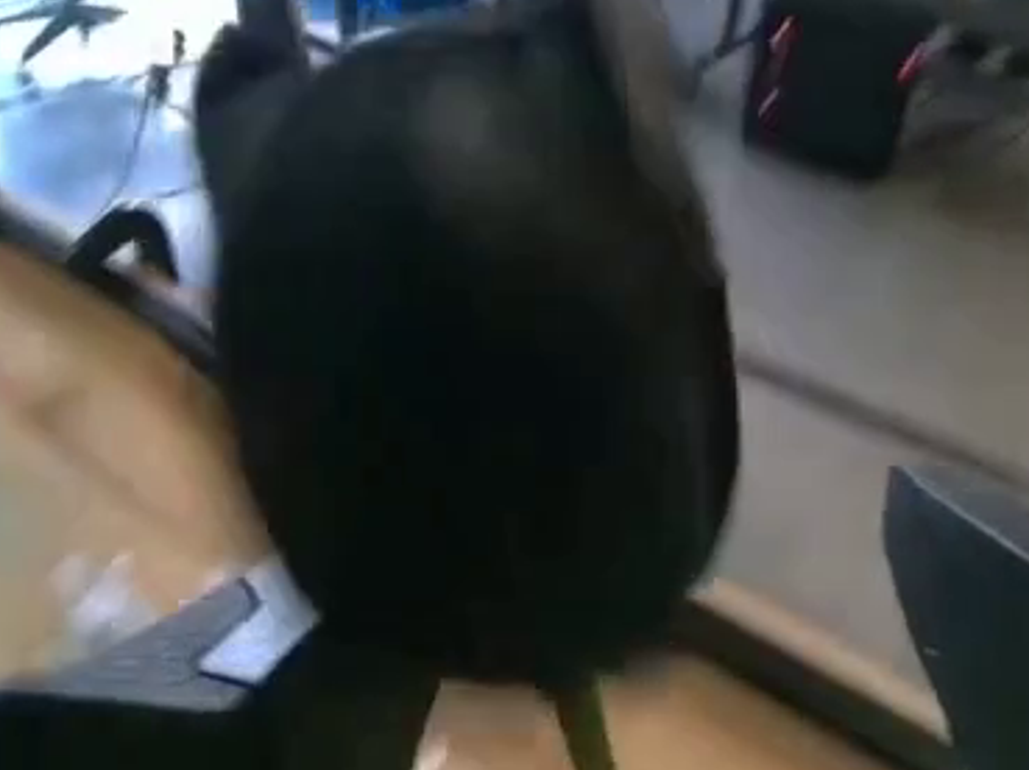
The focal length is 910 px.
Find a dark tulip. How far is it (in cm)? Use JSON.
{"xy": [472, 319], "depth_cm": 6.5}
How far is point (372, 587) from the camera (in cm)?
7.4
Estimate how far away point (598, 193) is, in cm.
6.6
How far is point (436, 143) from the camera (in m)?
0.06
